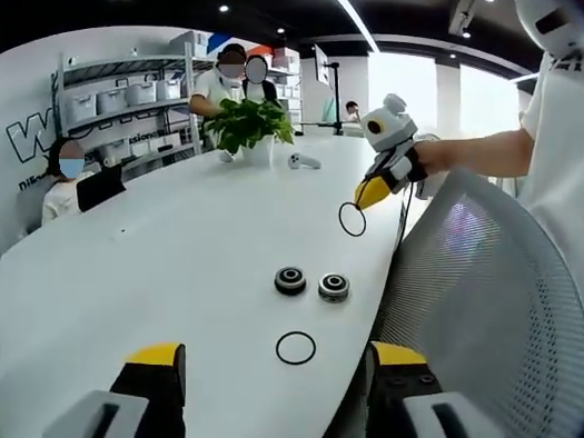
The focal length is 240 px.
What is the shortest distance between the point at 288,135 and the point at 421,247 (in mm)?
742

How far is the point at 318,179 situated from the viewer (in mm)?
777

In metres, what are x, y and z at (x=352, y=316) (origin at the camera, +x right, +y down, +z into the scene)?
(0.076, 0.120, 0.270)

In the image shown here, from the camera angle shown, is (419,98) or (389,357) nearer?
(389,357)

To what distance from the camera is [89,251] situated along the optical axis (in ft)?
1.341

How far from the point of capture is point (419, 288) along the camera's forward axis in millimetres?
267

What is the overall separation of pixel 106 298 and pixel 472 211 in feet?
1.845

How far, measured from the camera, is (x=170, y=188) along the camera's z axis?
0.777 m

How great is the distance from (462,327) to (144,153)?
2793 millimetres

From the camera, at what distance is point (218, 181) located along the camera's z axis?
0.797 metres

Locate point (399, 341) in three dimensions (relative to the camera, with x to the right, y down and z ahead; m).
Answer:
(0.124, 0.136, 0.220)

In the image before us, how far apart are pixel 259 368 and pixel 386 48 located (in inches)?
243.06

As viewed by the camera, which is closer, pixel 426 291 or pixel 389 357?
pixel 389 357

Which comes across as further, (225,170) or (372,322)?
(225,170)

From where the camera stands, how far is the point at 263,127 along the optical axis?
2.929 feet

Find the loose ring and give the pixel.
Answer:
(280,349)

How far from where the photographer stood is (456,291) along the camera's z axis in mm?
202

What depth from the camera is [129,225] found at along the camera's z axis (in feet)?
1.724
